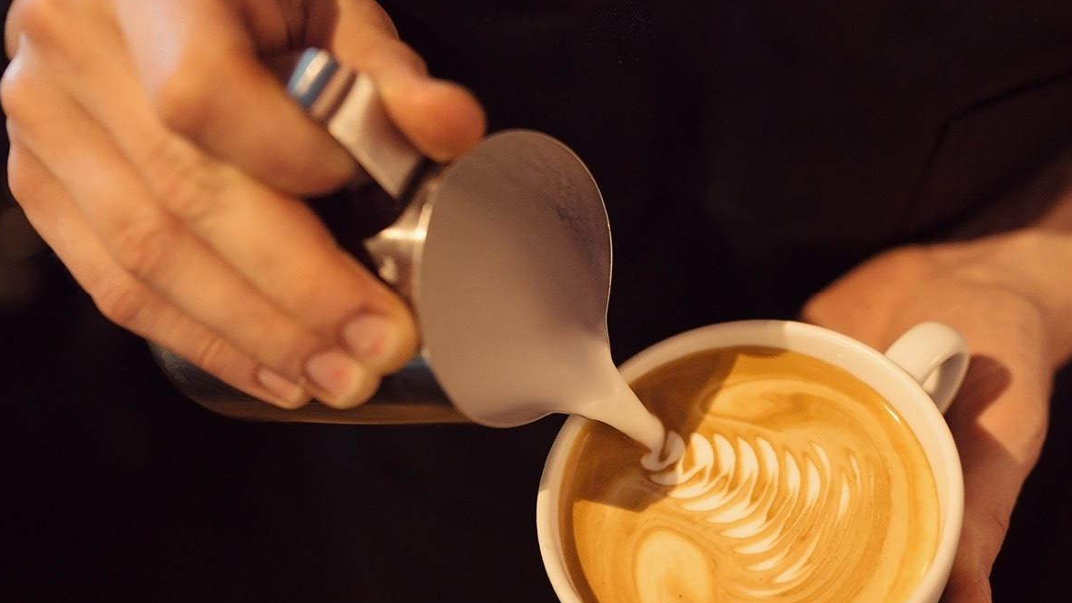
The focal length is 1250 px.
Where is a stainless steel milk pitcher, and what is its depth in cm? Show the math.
Position in the image: (457, 266)
Opposite edges: (444, 421), (482, 140)
Size in pixels = sqrt((482 - 444)^2 + (421 - 140)^2) = 284 px
Physical size: about 6.8 cm
Depth = focal length * physical size / size in pixels = 1250 * 6.8 / 284 = 29.9 cm
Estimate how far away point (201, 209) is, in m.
0.280
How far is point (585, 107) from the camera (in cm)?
39.8
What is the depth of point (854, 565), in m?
0.347
